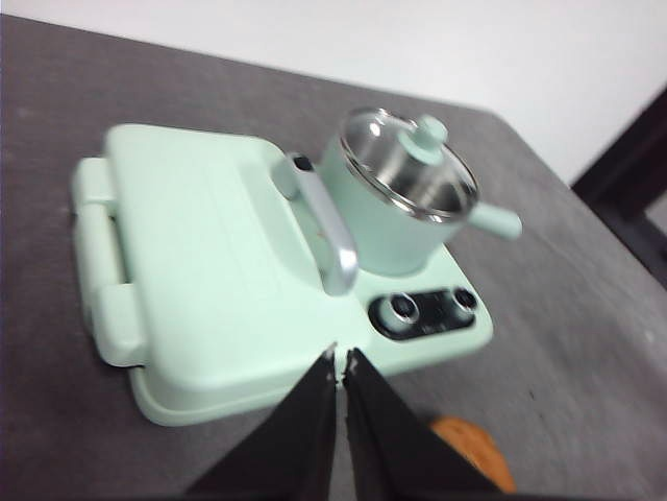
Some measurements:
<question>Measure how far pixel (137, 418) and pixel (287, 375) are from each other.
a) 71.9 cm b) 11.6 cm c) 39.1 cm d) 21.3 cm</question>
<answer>b</answer>
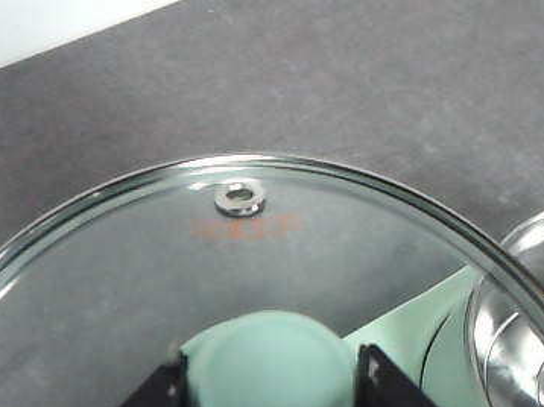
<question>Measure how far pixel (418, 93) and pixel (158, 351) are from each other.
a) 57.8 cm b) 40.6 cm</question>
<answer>b</answer>
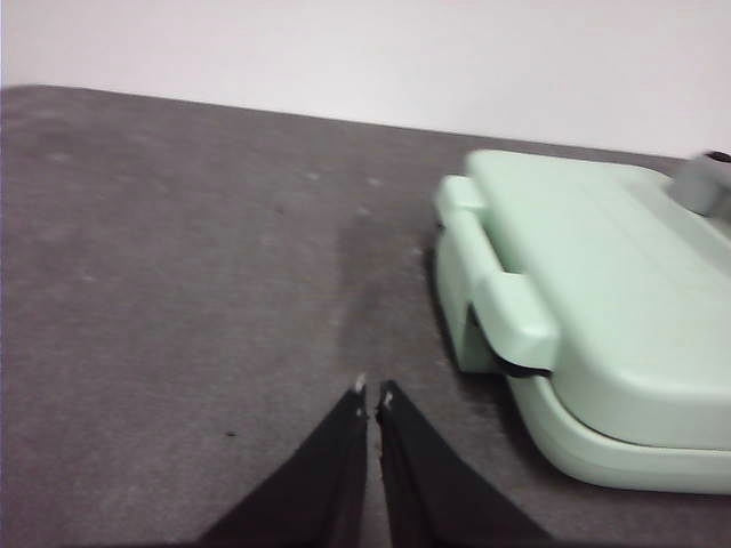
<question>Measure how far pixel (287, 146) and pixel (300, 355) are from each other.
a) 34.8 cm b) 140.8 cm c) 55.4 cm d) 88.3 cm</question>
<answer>a</answer>
